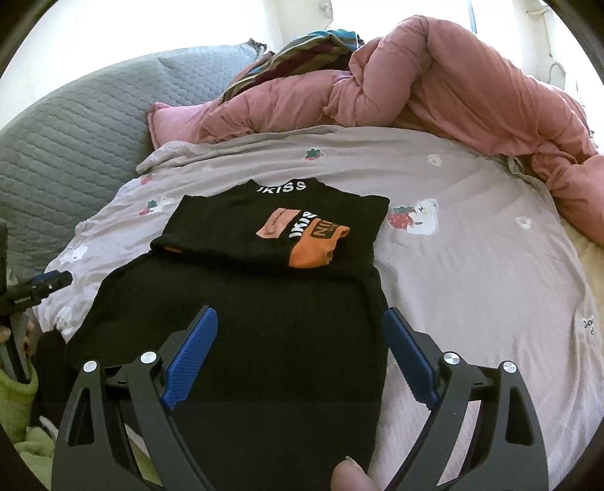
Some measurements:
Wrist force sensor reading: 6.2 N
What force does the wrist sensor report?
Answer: 6.2 N
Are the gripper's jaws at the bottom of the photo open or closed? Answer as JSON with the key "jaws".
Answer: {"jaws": "open"}
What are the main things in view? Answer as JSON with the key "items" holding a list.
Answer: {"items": ["black garment with white lettering and orange patches", "pale printed bedsheet", "pink duvet", "striped cloth", "grey quilted cover", "gripper with blue pads", "part of another dark device at the left edge"]}
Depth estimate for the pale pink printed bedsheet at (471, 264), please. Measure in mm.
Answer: I'd estimate 233 millimeters.
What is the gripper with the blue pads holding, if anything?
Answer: It isn't holding anything between its pads.
